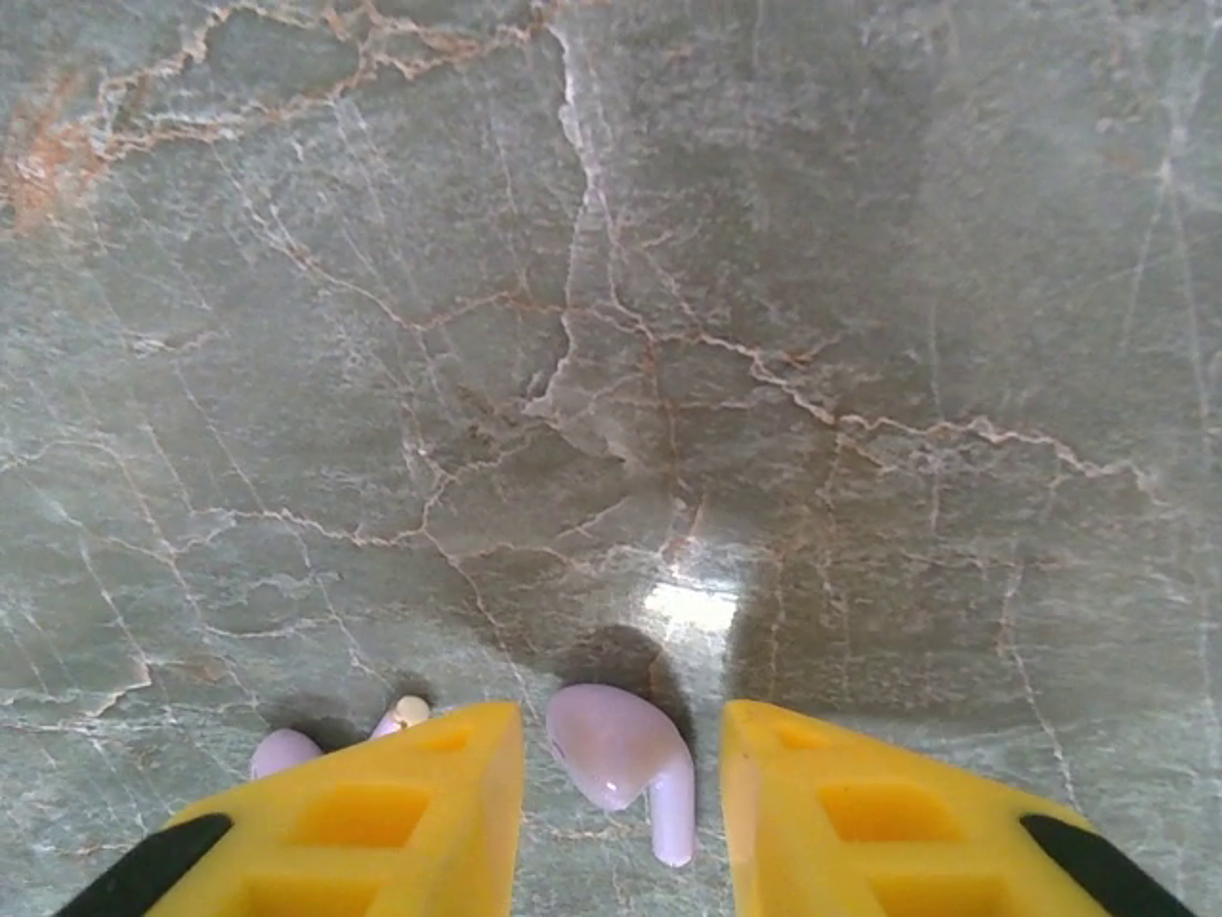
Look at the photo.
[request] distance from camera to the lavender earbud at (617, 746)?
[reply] Around 4 in.
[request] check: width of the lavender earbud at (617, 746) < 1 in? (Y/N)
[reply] Y
